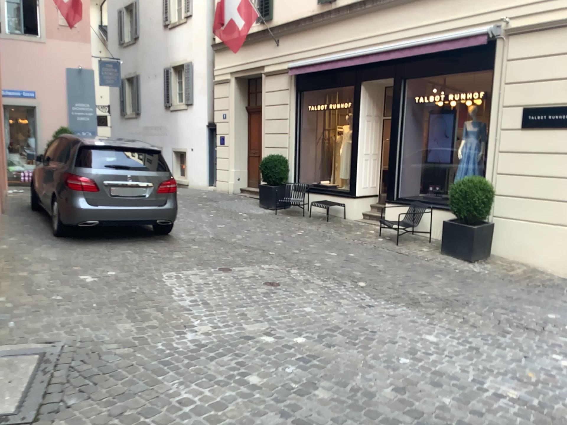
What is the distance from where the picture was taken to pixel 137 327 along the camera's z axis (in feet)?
11.7

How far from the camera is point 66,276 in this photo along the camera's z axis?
4797mm

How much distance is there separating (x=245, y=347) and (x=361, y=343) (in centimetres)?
93

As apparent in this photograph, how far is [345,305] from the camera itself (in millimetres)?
4641

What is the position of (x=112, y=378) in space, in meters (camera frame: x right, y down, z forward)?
(-0.97, 0.97, 2.74)

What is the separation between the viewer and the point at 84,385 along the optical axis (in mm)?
2641

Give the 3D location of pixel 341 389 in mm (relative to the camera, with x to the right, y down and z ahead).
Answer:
(377, 1071, 2834)

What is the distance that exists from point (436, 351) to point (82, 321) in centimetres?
275

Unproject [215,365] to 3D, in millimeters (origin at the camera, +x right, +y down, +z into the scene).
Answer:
(-413, 985, 3021)

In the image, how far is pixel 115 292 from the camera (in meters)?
4.44

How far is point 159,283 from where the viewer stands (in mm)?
4855

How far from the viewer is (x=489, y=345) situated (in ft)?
12.8

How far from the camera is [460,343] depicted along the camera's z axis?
3.87m

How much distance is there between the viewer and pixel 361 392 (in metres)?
2.83

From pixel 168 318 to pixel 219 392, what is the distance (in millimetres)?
1297
